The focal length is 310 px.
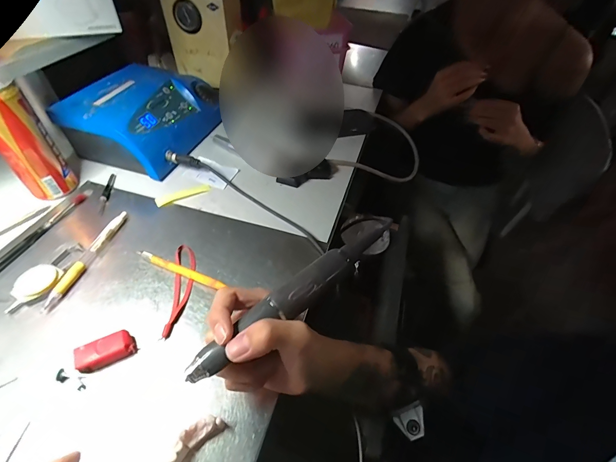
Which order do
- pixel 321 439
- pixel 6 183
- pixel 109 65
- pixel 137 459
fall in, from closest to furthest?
pixel 137 459 → pixel 321 439 → pixel 6 183 → pixel 109 65

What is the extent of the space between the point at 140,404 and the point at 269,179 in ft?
1.066

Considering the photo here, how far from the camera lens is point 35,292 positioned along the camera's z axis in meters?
0.314

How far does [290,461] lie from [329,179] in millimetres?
363

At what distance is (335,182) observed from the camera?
48.1 cm

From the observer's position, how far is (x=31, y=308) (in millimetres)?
309

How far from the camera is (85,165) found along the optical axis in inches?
18.88

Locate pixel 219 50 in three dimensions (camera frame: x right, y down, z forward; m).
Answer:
(-0.173, -0.351, 0.607)

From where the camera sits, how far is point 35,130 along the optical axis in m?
0.372

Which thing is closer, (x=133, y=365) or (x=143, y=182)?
(x=133, y=365)

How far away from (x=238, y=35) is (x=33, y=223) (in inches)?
18.90

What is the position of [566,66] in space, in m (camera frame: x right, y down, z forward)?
(0.476, -0.302, 0.582)

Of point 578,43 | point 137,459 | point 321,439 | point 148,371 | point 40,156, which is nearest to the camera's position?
point 137,459

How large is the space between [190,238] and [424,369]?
30.7 cm

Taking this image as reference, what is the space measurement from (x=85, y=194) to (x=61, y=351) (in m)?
0.236

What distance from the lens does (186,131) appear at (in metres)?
0.498

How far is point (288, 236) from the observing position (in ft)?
1.300

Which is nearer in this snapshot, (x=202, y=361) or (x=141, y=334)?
(x=202, y=361)

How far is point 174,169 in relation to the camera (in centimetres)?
47.3

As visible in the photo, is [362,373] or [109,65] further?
[109,65]

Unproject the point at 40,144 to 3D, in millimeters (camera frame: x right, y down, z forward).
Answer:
(-330, -106, 382)

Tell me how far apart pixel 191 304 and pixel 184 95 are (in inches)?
14.59

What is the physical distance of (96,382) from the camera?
26.4 centimetres
